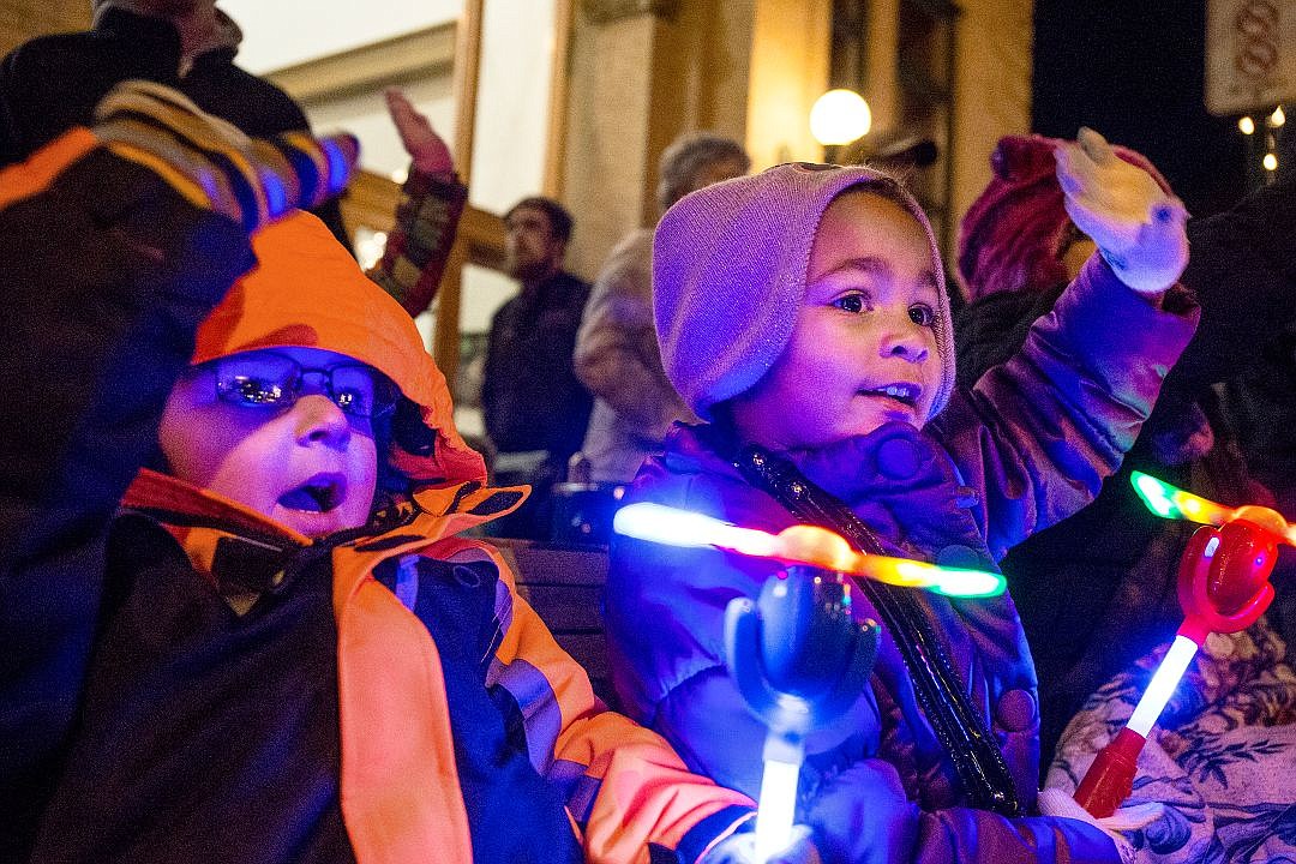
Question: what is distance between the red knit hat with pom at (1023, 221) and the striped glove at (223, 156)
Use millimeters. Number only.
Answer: 853

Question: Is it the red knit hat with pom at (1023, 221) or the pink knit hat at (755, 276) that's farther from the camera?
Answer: red knit hat with pom

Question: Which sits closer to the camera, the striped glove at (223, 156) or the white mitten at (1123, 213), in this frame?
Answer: striped glove

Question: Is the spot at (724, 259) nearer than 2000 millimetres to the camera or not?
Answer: yes

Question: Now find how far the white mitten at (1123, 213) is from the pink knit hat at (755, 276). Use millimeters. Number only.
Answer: 246

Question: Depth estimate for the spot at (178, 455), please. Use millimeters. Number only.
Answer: 1091

